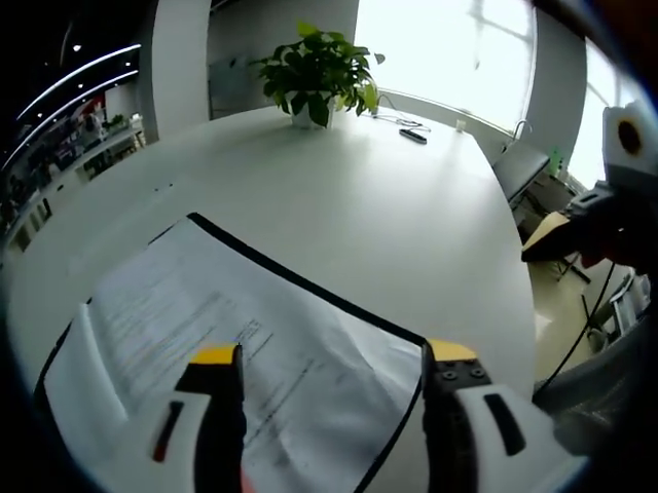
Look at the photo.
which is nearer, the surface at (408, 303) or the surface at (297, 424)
surface at (297, 424)
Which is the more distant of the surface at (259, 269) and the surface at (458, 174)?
surface at (458, 174)
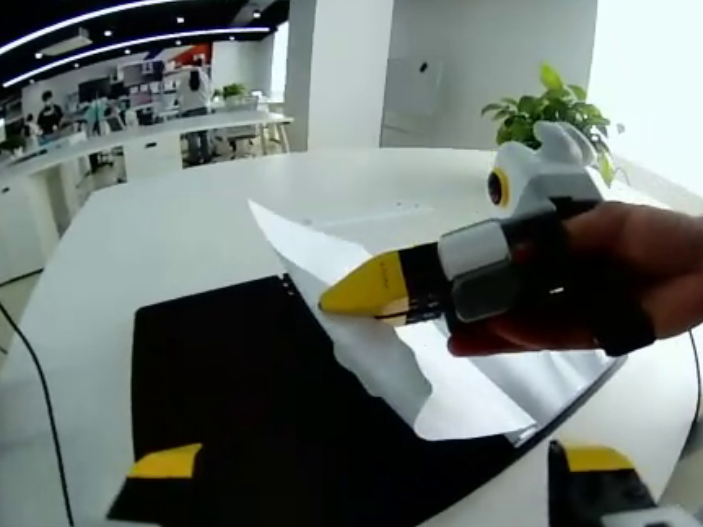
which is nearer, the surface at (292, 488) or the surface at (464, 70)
surface at (292, 488)
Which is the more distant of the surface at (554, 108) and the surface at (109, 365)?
surface at (554, 108)
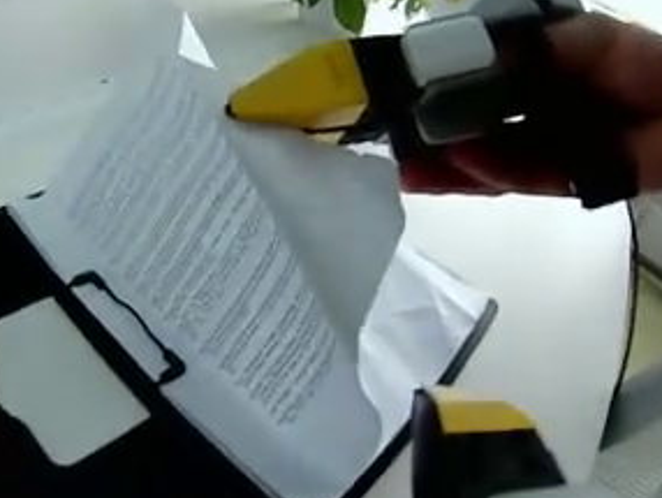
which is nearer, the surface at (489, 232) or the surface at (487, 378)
surface at (487, 378)
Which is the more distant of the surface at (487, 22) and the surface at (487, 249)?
surface at (487, 249)
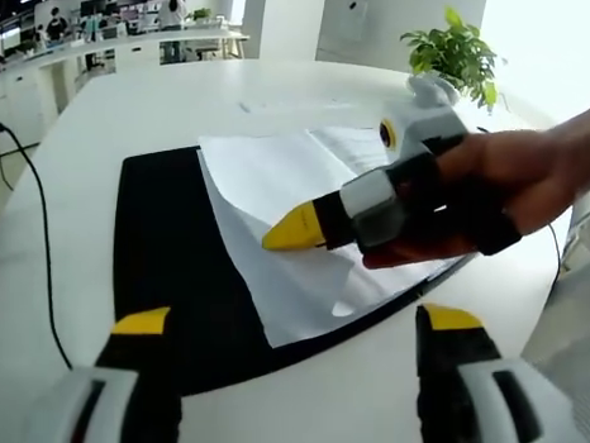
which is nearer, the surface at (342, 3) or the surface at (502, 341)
surface at (502, 341)
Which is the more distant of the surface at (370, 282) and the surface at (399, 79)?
surface at (399, 79)
